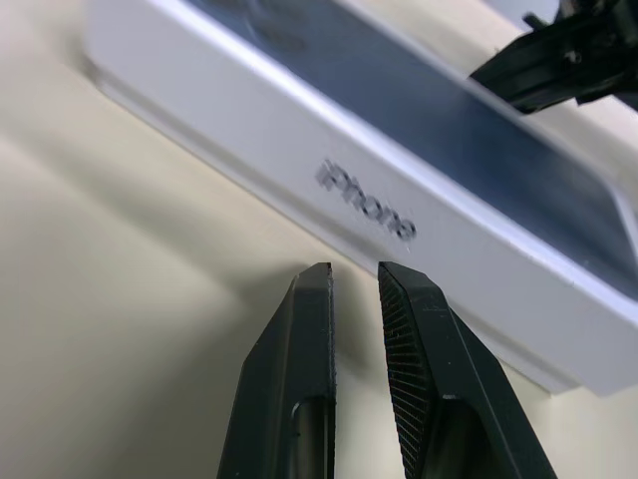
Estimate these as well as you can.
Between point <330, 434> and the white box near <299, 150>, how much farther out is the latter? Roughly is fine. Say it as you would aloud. Thirty-four millimetres
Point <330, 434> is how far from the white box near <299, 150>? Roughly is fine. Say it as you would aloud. Sixty-four millimetres
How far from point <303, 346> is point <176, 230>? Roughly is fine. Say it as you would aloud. Fifty-four millimetres
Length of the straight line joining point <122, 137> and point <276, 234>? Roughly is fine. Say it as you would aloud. Fifty-two millimetres
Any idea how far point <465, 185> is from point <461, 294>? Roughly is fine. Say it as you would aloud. Twenty-eight millimetres
